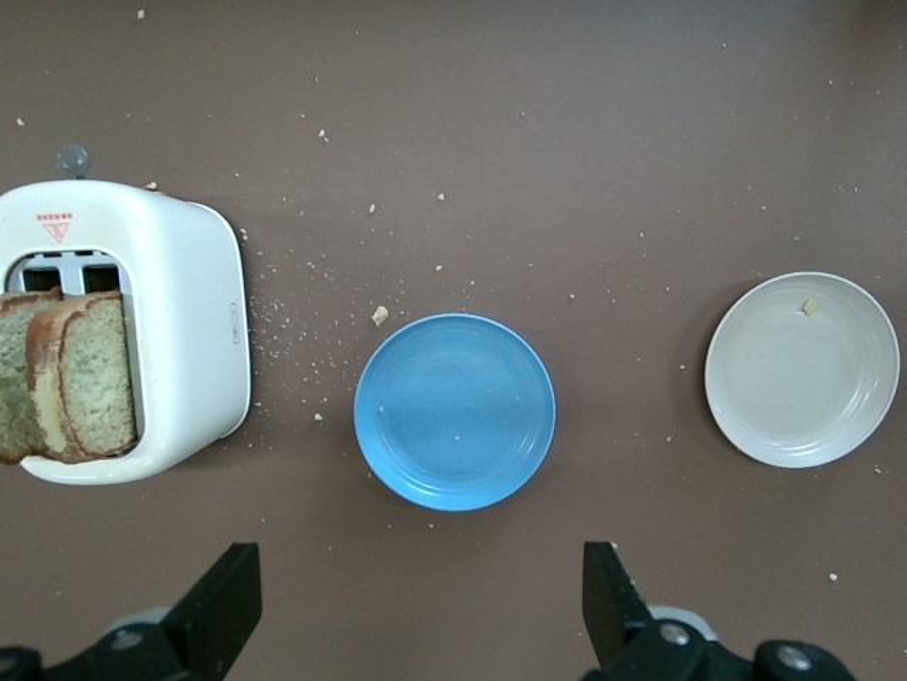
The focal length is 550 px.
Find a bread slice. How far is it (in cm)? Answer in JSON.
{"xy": [80, 386], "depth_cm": 34.2}
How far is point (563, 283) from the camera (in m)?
0.552
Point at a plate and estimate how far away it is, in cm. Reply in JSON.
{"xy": [804, 361], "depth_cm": 55.5}
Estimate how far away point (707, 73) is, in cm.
53.3
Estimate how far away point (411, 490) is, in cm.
55.1
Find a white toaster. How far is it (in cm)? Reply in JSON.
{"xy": [80, 237], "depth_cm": 38.1}
